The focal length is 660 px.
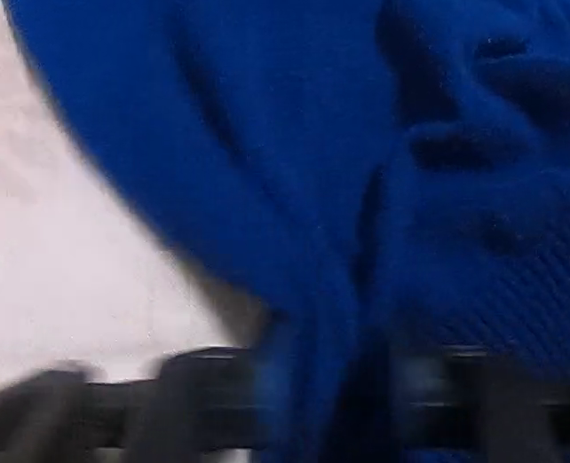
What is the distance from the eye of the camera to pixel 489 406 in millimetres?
83

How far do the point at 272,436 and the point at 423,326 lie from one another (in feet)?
0.193

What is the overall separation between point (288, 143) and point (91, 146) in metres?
0.058

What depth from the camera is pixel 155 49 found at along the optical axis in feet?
0.685

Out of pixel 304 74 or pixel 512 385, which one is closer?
pixel 512 385

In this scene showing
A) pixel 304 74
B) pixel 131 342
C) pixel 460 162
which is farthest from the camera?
pixel 304 74

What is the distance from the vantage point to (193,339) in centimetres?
15.8

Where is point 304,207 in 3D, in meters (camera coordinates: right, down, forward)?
(0.005, -0.006, 0.177)

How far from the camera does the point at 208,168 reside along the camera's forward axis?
183 millimetres

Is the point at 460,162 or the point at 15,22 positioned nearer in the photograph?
the point at 460,162

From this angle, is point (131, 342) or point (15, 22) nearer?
point (131, 342)

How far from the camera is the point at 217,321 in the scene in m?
0.161

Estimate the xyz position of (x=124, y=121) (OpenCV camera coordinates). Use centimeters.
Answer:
(-4.8, -3.2, 19.1)

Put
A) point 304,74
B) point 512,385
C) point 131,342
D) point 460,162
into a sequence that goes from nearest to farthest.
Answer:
point 512,385 < point 131,342 < point 460,162 < point 304,74

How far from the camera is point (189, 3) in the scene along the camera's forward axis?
0.719ft

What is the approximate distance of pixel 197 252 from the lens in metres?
0.169

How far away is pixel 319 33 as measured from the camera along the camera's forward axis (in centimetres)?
22.2

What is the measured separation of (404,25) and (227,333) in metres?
0.125

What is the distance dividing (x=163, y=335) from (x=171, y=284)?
14 millimetres

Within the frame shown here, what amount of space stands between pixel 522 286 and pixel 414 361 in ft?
0.183

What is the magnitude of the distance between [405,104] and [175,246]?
0.282ft

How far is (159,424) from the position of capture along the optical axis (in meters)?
0.081

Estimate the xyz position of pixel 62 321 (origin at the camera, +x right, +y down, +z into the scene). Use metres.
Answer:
(-0.054, 0.023, 0.156)
